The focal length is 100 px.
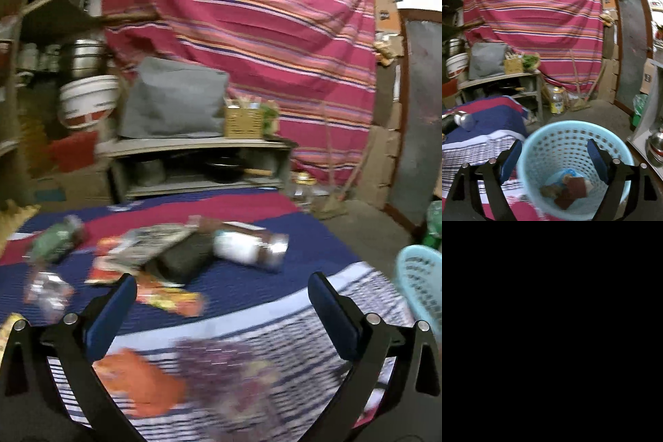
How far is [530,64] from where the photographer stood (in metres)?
0.914

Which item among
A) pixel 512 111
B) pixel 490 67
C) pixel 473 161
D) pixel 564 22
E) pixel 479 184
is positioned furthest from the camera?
pixel 564 22

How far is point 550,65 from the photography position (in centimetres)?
122.0

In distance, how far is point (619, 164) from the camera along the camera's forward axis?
6.3 cm

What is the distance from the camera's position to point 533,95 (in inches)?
36.34

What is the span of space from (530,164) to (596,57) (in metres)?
1.569

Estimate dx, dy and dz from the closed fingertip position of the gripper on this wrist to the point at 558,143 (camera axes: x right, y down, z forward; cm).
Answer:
(1.5, 6.3, 18.0)

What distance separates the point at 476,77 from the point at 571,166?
1.114 m

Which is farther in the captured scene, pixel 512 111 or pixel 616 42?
pixel 616 42

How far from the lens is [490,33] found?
0.782 metres

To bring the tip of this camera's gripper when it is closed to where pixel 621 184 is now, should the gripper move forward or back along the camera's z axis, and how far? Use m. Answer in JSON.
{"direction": "back", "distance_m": 0.085}

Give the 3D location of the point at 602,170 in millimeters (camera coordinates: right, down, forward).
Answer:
(41, 50, 69)

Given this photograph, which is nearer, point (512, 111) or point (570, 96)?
point (512, 111)

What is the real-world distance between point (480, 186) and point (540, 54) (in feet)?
4.205

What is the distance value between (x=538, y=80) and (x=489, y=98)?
46.5 centimetres

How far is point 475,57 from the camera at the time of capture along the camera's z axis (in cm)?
67.8

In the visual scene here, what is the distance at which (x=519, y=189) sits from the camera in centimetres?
13.4

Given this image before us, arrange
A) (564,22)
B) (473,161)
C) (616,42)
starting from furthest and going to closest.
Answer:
(616,42) → (564,22) → (473,161)

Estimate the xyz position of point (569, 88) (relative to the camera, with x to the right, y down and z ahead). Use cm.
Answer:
(23.2, -29.7, 139.3)

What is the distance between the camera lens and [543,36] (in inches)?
39.21

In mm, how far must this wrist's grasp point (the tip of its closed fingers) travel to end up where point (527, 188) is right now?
98

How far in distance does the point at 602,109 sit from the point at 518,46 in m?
1.352

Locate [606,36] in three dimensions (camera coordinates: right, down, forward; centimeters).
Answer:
(82.2, -113.8, 113.3)

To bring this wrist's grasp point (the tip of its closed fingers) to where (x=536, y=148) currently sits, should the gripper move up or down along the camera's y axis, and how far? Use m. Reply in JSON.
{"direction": "down", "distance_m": 0.056}

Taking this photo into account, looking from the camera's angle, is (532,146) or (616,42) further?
(616,42)

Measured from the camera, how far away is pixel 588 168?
323 mm

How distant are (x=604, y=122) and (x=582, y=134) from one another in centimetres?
98.2
